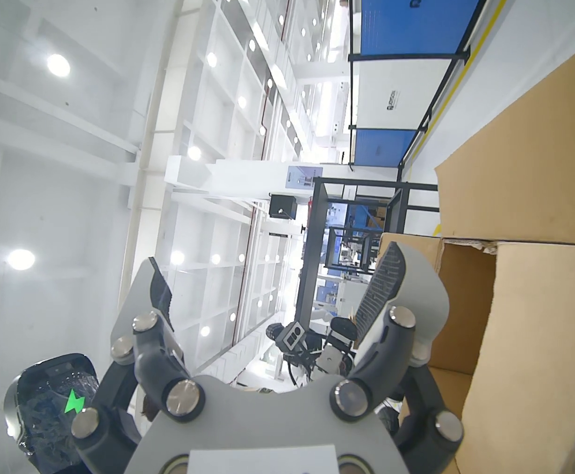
> Report the depth value at the surface at (221, 395).
roughly 2.3 inches
> Q: distance between the surface at (325, 351) and the surface at (383, 297)?
roughly 16.4 inches
> I want to know how far the surface at (492, 349) is from the camera.
roughly 7.7 inches
> Find the depth of the surface at (383, 297).
roughly 3.3 inches
> So how far away from us is the surface at (439, 258) in this picture?
roughly 15.0 inches
> how far between the surface at (439, 258) and the surface at (221, 395)
roughly 16.7 inches
> Find the distance between the surface at (325, 351) and the camera.
roughly 17.6 inches
> I'd like the distance from the camera to the surface at (416, 440).
roughly 2.5 inches
